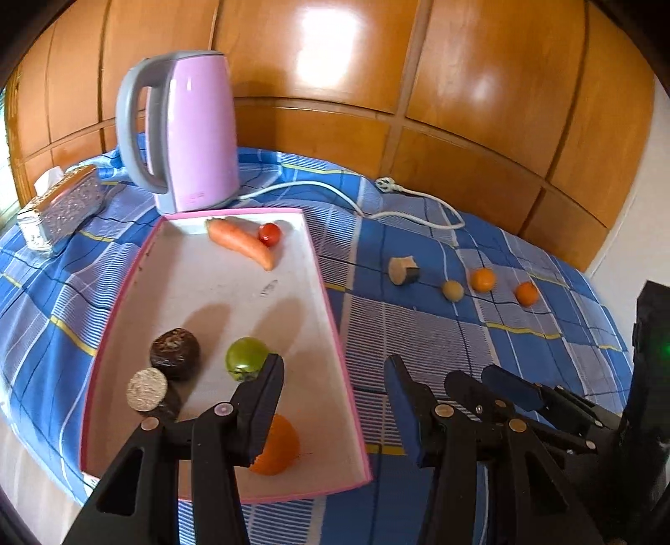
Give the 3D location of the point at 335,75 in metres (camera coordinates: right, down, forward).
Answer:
(0.005, -0.396, 0.348)

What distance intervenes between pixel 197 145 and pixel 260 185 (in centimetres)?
16.7

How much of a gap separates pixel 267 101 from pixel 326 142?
0.149 meters

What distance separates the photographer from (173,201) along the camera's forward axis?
0.958ft

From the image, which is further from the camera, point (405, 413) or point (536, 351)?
point (536, 351)

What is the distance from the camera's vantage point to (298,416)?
0.538 ft

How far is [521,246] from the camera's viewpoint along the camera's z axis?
1.517 ft

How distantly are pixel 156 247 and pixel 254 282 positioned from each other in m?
0.136

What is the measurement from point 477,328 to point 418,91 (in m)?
0.422

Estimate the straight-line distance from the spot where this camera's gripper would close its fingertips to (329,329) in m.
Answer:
0.062

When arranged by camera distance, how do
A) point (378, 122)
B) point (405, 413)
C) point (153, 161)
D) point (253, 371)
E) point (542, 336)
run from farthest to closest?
point (378, 122) > point (542, 336) > point (153, 161) > point (253, 371) > point (405, 413)

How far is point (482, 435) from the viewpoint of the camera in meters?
0.065

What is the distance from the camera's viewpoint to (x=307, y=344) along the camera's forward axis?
0.683 feet

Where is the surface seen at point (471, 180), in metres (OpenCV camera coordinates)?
(0.298, -0.239, 0.456)

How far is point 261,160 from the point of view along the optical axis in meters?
0.449

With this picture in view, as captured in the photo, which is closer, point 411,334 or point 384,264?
point 411,334

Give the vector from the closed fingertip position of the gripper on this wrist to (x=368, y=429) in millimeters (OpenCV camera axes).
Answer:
(26, 65, 36)

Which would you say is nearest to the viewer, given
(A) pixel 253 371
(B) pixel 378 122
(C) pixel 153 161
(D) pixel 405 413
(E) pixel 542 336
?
(D) pixel 405 413

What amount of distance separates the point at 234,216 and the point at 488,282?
13.63 inches

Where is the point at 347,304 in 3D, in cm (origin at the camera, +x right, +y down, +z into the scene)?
(1.5, 1.3, 25.6)

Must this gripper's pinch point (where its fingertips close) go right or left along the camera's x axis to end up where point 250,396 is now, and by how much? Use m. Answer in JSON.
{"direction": "left", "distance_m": 0.029}

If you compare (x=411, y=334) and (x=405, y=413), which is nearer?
(x=405, y=413)

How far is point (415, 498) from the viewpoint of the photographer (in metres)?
0.130

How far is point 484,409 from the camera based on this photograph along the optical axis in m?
0.112

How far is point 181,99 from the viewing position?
0.669 ft

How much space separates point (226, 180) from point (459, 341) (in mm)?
367

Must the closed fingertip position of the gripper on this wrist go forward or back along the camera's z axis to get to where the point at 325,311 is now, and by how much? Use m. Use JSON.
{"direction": "forward", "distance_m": 0.073}
